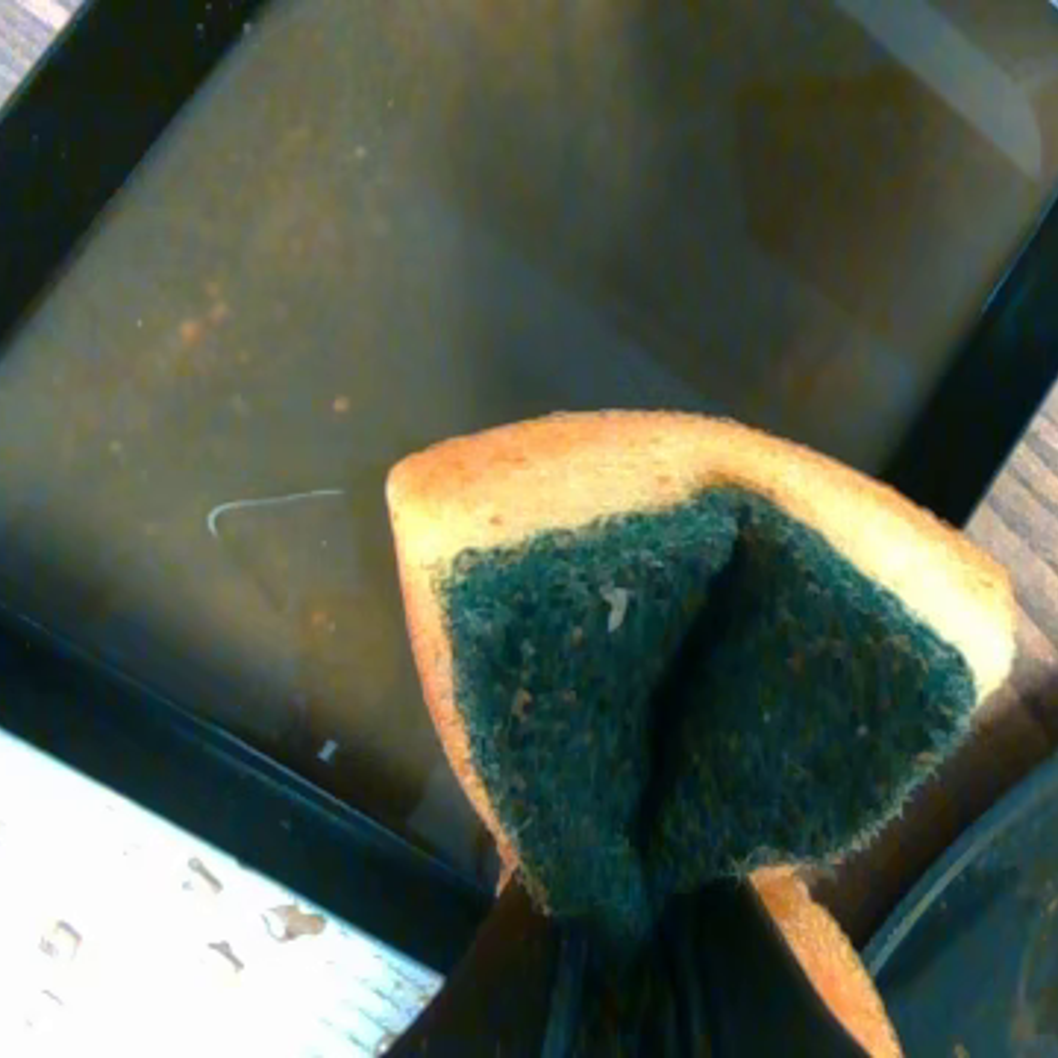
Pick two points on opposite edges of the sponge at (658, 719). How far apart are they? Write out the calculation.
Actual span ≈ 4.1 cm
Edge pixels: (585, 920), (762, 437)
Span in the image = √((762 - 585)² + (920 - 437)²) = 514 px
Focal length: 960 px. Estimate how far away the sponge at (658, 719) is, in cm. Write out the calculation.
Distance from the camera = focal length × actual span / span in the image = 960 × 4.1 / 514 = 7.7 cm
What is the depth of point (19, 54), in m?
0.191
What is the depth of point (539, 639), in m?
0.069
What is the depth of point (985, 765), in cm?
24.7
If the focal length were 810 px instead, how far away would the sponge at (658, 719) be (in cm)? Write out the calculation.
Distance from the camera = focal length × actual span / span in the image = 810 × 4.1 / 514 = 6.5 cm
